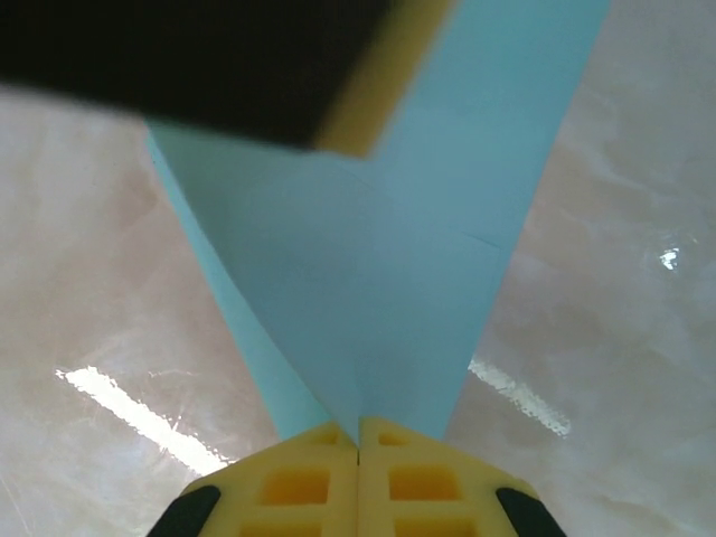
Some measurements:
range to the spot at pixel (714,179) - 11 cm
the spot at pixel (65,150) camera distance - 11 cm
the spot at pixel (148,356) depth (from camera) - 11 cm
